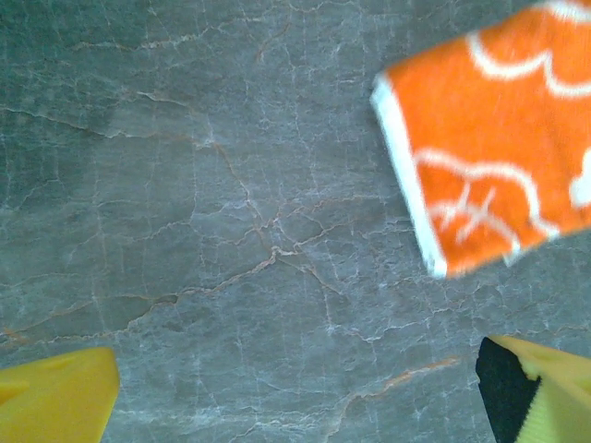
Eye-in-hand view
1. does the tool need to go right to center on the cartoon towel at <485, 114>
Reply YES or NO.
YES
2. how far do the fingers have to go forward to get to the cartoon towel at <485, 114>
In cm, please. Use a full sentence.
The approach depth from the fingertips to the cartoon towel at <485, 114> is about 13.6 cm.
